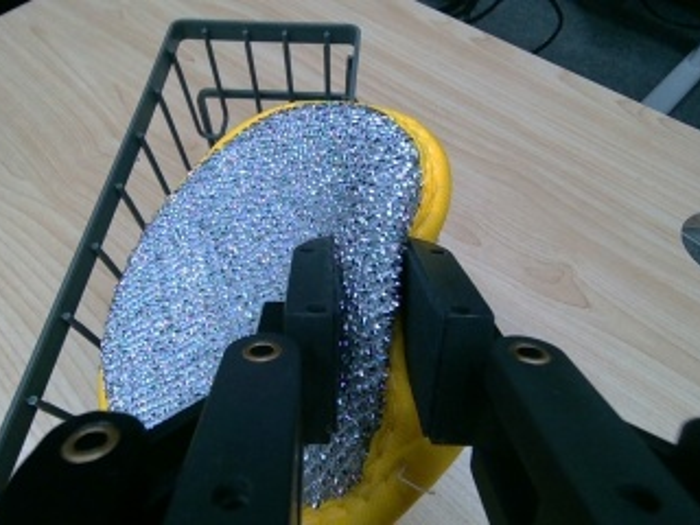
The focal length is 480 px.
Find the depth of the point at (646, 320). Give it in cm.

26.1 cm

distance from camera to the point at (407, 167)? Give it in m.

0.108 m

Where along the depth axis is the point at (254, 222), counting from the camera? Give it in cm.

13.1 cm

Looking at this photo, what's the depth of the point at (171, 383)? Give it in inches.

4.5 in

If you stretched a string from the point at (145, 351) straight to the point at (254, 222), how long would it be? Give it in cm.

4.6 cm

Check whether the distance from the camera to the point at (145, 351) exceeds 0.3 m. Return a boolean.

false

